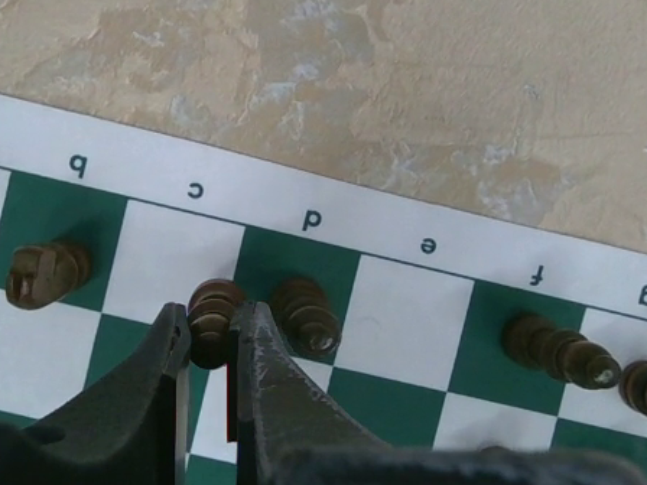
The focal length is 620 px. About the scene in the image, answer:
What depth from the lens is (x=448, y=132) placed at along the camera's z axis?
199mm

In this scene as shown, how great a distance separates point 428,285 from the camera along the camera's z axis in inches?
7.89

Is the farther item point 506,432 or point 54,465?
point 506,432

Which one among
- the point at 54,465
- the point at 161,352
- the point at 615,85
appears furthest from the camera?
the point at 615,85

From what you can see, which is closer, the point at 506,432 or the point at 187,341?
the point at 187,341

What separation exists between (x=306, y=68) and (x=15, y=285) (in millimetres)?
106

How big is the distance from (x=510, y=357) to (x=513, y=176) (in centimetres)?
5.7

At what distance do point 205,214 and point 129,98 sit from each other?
0.141 feet

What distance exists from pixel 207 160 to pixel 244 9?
0.049 metres

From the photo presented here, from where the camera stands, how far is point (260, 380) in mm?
95

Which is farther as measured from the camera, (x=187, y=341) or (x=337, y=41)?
(x=337, y=41)

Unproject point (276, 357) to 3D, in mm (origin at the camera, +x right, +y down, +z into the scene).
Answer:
(-8, 20, 107)

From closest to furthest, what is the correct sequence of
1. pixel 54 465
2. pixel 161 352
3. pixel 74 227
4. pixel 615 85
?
1. pixel 54 465
2. pixel 161 352
3. pixel 74 227
4. pixel 615 85

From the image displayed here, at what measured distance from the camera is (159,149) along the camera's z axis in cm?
18.6

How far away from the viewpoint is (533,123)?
20.3cm

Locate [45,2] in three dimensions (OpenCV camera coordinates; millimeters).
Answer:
(-86, -74, 180)

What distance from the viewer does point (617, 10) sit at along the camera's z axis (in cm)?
20.5

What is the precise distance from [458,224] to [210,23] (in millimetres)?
100

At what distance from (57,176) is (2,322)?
0.048 meters

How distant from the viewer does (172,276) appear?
189mm

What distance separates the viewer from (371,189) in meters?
0.196

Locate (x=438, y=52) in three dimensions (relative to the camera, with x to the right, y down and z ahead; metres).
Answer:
(0.036, -0.060, 0.198)

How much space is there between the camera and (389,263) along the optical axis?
19.8 centimetres
